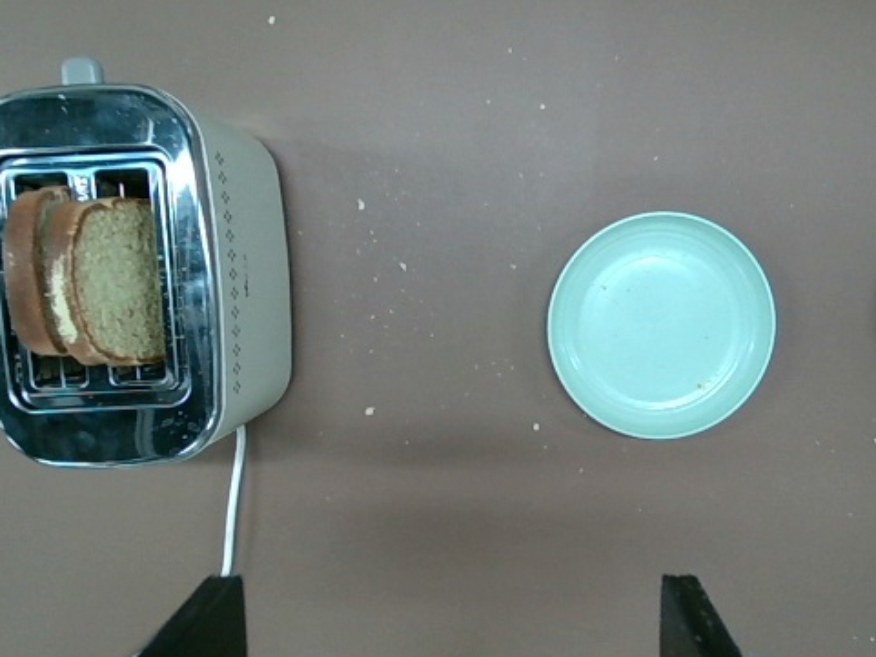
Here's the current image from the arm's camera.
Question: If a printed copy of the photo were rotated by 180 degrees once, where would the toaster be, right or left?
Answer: right

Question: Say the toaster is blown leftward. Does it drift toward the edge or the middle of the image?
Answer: the edge

